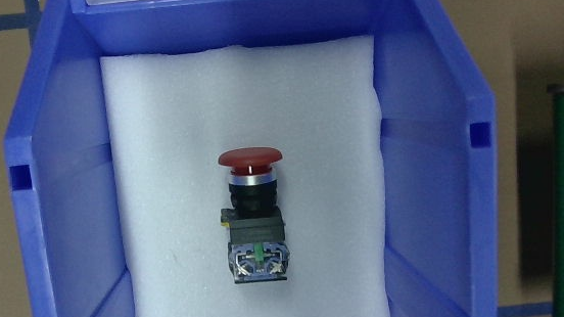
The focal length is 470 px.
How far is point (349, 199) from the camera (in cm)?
30.6
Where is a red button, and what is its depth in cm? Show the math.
Location: (247, 161)
Edge pixels: (219, 161), (277, 161)
Apparent span = 277 − 219 = 58 px
True span ≈ 3.4 cm
Depth = focal length × true span / apparent span = 470 × 3.4 / 58 = 27.6 cm
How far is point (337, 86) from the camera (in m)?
0.296
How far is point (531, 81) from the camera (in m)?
0.327
